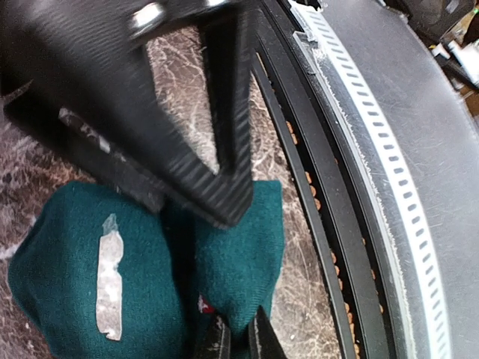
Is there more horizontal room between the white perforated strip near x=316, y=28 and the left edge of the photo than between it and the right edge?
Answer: yes
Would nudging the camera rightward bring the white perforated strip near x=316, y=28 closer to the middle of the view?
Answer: yes
